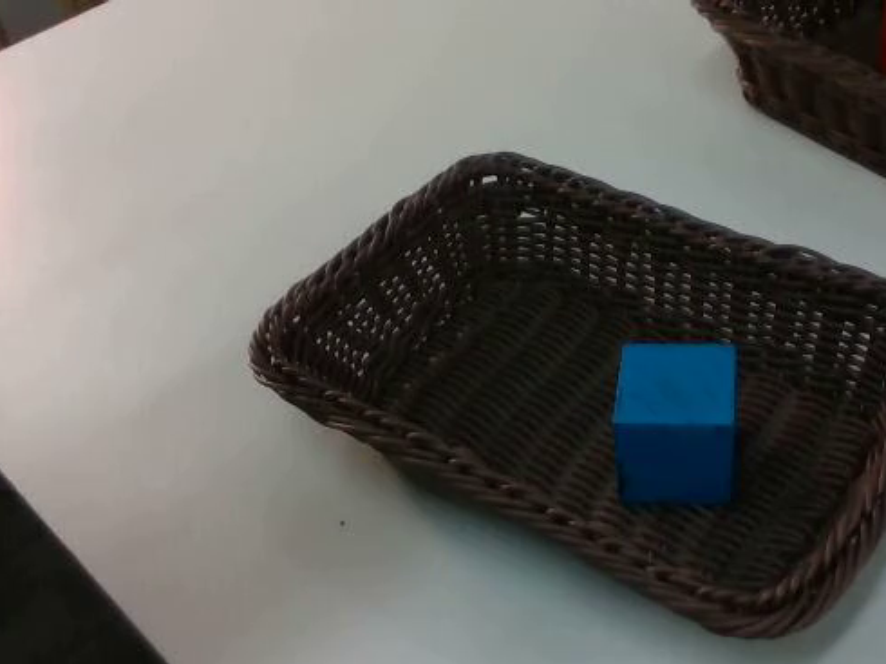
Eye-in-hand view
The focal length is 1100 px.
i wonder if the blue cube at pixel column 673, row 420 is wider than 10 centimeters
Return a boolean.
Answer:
false
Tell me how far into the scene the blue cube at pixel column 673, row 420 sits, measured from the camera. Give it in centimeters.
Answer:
Somewhere near 44.1 centimeters.
